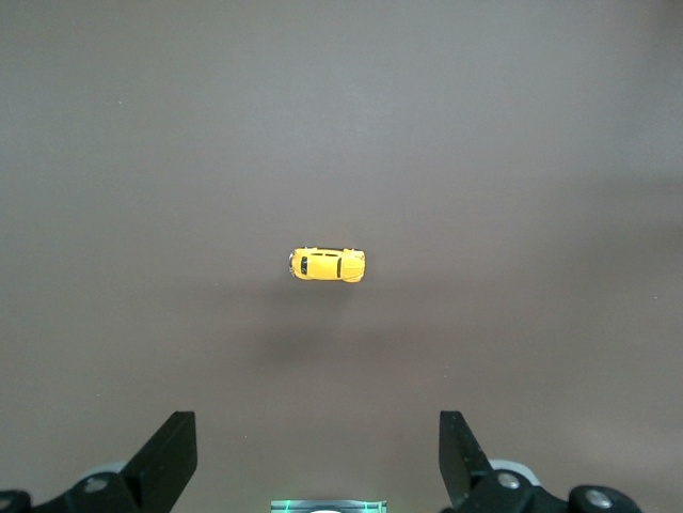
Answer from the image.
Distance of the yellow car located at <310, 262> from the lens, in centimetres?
Approximately 58.5 centimetres.
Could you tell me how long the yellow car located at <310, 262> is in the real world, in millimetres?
It's 108 millimetres long.
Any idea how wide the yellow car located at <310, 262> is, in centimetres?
roughly 4.3 centimetres
